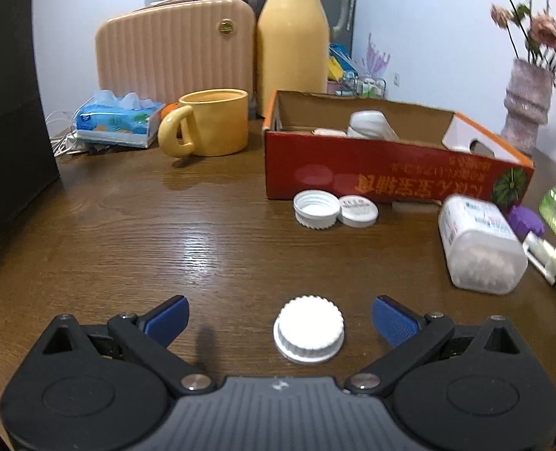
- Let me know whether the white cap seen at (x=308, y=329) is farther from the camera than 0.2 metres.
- no
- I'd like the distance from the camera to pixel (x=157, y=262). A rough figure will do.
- 0.21 metres
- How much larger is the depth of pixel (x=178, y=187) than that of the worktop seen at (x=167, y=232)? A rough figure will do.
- 0.06 metres
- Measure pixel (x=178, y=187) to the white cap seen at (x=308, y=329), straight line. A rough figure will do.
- 0.22 metres
